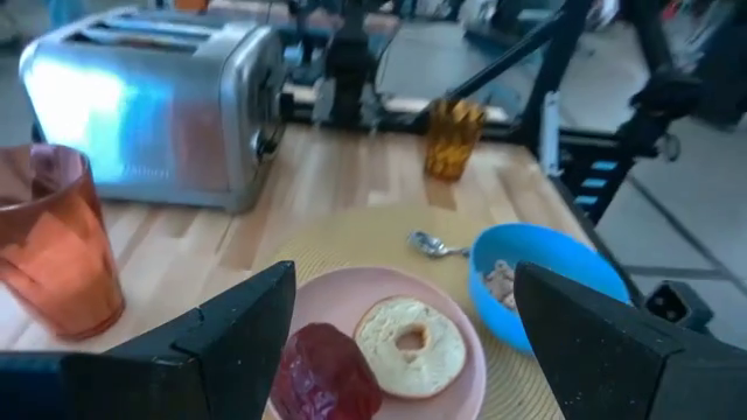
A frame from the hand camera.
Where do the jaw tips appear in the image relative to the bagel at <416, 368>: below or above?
Above.
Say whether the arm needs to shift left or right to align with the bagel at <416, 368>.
Right.
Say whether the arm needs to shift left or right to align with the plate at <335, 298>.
Left.
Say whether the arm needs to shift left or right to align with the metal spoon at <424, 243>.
Right.
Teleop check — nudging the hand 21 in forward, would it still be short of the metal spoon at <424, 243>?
No.
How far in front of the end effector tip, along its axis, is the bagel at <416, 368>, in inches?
6.5 in.
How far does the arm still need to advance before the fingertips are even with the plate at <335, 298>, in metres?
0.244 m.
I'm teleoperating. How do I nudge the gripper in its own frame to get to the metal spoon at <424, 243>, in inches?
Right by 2.0 in, down by 5.7 in, forward by 13.6 in.
